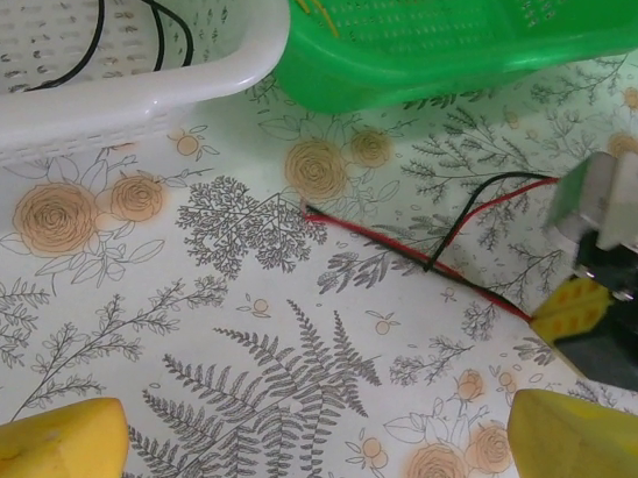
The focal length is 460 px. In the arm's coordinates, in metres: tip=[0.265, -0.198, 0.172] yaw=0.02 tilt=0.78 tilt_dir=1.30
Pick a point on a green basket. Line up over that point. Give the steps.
Green basket: pixel (456, 29)
Going straight down, the gripper lands at: (234, 398)
Offset right in the picture ≈ 0.153 m
Offset up in the picture ≈ 0.258 m
Picture right, in the arm's axes = (cos(yaw), sin(yaw)) = (cos(0.02), sin(0.02)) = (1.000, 0.020)
Picture up, in the arm's axes = (-sin(yaw), cos(yaw)) = (-0.020, 1.000)
Move = offset right · picture right + offset up · picture up = 0.153 · (1.000, 0.020) + 0.258 · (-0.020, 1.000) = (0.148, 0.261) m
New position = tip + move = (0.265, -0.198) + (0.148, 0.261) = (0.413, 0.063) m
Length of the move = √(0.148² + 0.261²) = 0.300 m
Lined up to begin with (within 0.02 m)? 0.300 ≥ 0.02, so no
